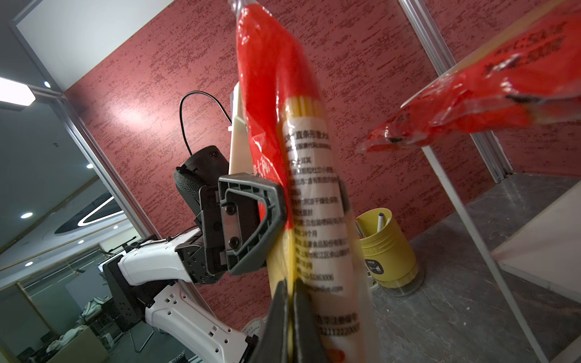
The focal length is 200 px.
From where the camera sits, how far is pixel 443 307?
38.3 cm

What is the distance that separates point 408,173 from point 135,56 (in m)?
0.906

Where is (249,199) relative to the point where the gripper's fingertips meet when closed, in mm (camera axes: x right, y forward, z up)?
(-26, 52, 35)

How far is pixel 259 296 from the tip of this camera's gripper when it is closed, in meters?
0.686

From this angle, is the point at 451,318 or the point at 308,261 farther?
the point at 451,318

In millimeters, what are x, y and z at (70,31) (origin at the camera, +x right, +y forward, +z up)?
(-667, 627, 418)

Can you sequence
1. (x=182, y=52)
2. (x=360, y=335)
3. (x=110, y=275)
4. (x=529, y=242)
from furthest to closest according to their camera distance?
1. (x=182, y=52)
2. (x=110, y=275)
3. (x=529, y=242)
4. (x=360, y=335)

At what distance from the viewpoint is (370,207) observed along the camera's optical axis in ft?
2.130

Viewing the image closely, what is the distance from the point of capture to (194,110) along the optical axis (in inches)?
24.93

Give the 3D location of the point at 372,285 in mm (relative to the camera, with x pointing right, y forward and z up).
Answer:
(216, 516, -259)

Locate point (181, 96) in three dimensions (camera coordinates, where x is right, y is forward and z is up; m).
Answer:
(-0.326, 0.630, 0.229)

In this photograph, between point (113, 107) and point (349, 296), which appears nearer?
point (349, 296)

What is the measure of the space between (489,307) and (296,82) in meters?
0.481

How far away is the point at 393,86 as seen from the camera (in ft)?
2.011

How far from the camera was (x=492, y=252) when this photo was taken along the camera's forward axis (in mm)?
239

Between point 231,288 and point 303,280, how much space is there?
0.707 m

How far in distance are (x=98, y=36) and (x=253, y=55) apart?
839mm

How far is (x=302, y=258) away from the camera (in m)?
0.086

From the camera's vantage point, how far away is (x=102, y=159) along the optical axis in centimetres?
64.2

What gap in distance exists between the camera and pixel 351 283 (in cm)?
8.2

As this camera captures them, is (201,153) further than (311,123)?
Yes

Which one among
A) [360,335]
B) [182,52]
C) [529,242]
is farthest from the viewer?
[182,52]

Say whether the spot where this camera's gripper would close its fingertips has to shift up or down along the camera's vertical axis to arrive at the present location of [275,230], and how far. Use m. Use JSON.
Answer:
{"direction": "up", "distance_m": 0.026}

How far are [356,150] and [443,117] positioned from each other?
0.526 m

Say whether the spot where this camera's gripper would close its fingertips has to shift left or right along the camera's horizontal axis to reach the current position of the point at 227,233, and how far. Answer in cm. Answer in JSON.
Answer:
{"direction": "left", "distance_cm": 4.1}

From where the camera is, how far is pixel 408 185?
64.1cm

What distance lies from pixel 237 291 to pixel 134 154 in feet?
1.764
